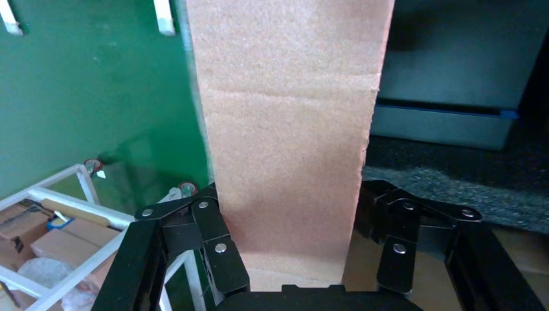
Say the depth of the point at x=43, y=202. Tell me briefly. The point at x=43, y=202 has a depth from the camera of 4ft.
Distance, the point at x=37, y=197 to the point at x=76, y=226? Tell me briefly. The point at x=37, y=197 and the point at x=76, y=226 are 1ft apart.
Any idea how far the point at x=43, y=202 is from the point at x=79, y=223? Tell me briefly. The segment joining the point at x=43, y=202 and the point at x=79, y=223 has a length of 1ft.
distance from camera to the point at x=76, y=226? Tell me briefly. The distance from the camera to the point at x=76, y=226 is 4ft.
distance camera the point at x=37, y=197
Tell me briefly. The estimated depth of the point at x=37, y=197 from the camera is 4ft.
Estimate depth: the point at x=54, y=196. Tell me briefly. Measured from the camera, the point at x=54, y=196 is 4ft away.
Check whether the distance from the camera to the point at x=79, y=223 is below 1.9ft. no
